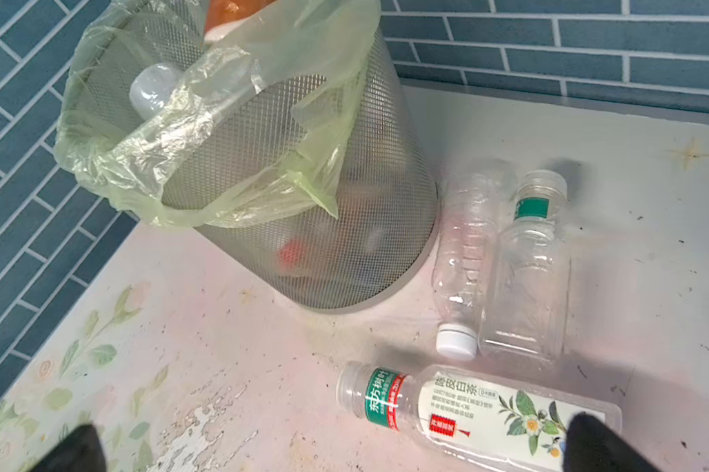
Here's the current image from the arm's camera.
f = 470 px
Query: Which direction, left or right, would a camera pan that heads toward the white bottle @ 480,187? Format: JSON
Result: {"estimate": "right"}
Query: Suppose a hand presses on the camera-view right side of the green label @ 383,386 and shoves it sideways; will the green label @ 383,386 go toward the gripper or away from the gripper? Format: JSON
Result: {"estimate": "toward the gripper"}
